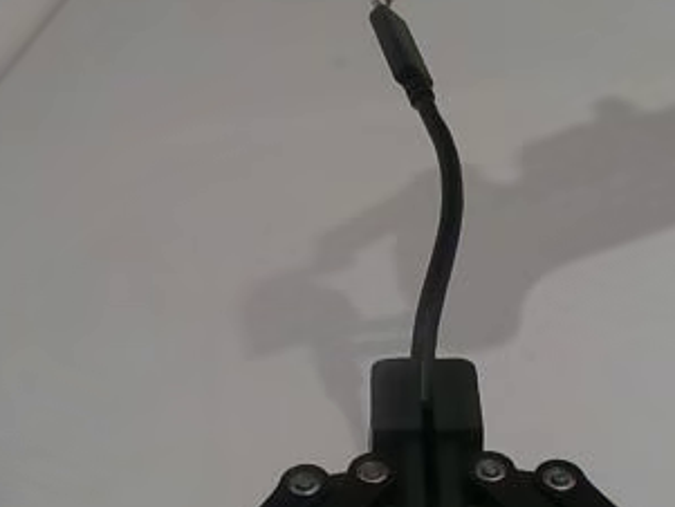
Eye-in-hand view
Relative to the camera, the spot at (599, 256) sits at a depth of 346 millimetres.
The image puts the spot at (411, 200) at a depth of 403 millimetres.
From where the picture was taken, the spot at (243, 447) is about 309 millimetres away.
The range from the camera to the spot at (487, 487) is 145 millimetres.
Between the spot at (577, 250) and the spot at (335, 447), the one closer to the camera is the spot at (335, 447).
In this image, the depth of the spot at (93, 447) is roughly 323 millimetres.
